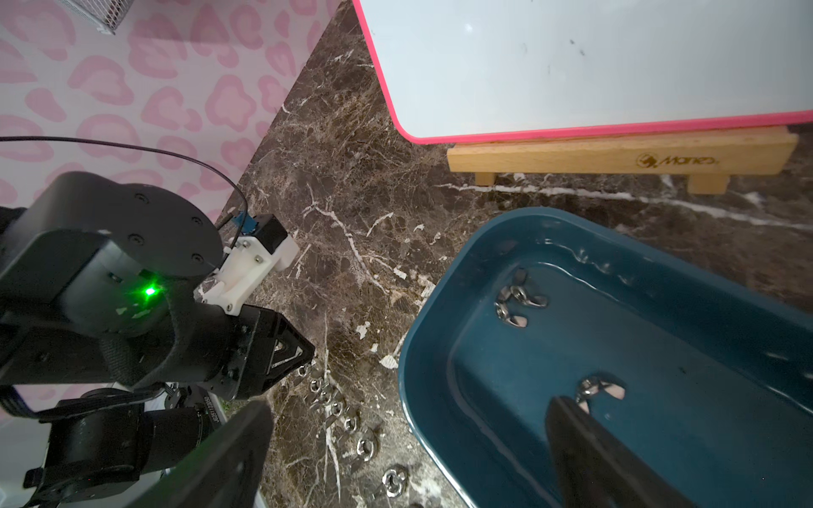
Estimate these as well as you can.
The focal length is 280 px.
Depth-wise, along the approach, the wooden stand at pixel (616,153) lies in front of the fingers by 12.6 cm.
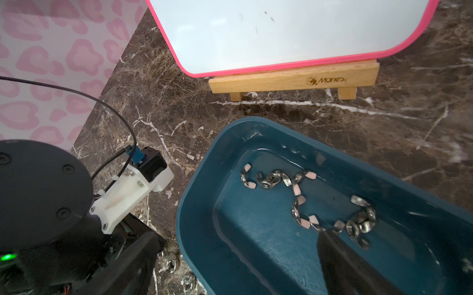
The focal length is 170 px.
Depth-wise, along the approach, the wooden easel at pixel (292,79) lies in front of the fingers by 13.8 cm.
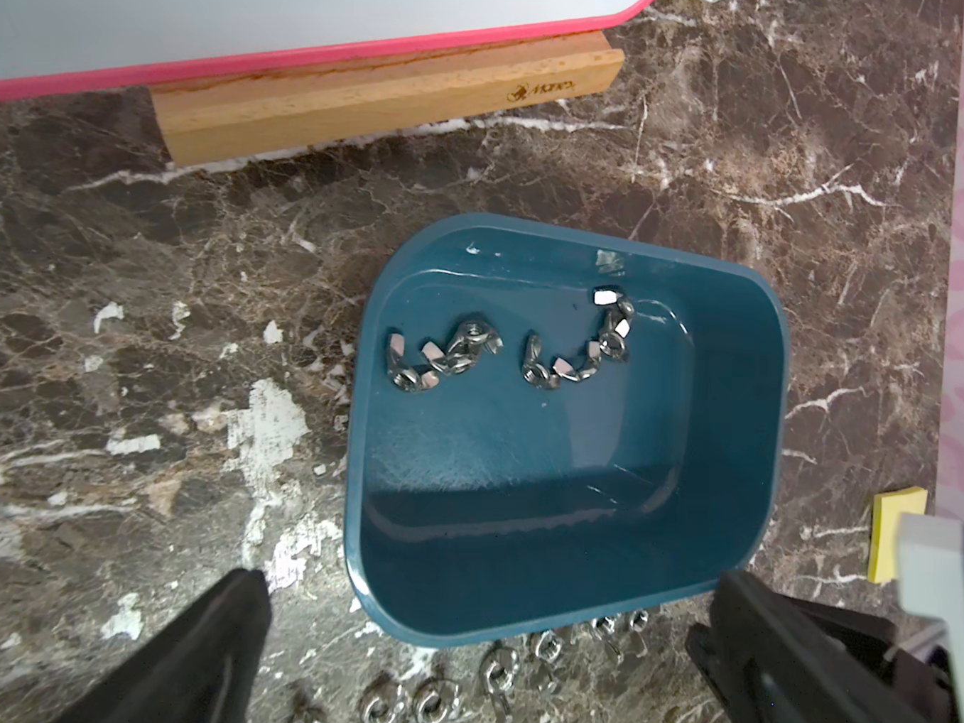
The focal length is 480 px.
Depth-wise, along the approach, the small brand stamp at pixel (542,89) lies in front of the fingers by 17.1 cm.
